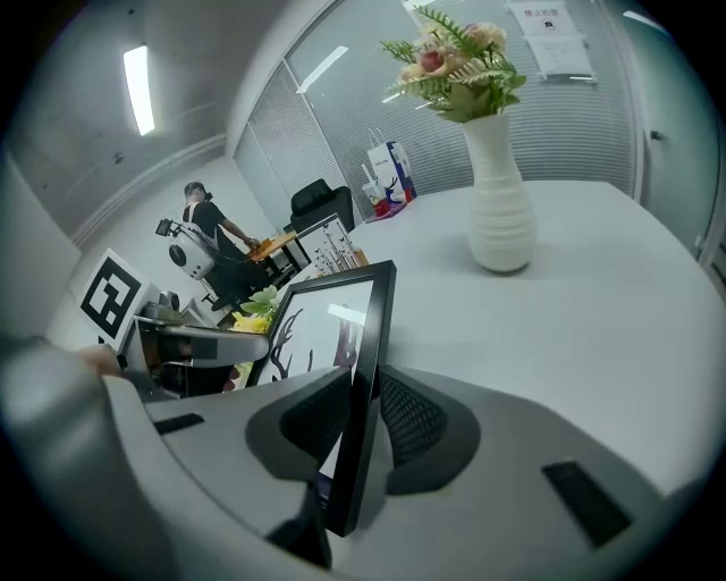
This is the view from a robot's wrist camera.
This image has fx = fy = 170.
- quick q: the spot at pixel (378, 219) farther from cam than the spot at pixel (262, 169)?
A. No B. Yes
- A
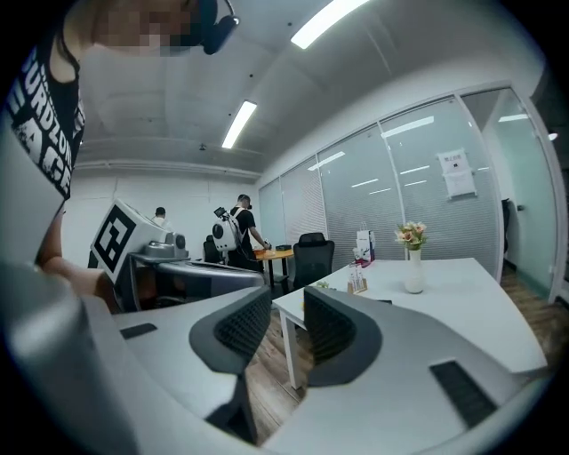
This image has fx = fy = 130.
- quick q: the spot at pixel (270, 148) farther from cam than the spot at pixel (296, 171)?
A. Yes B. No
- A
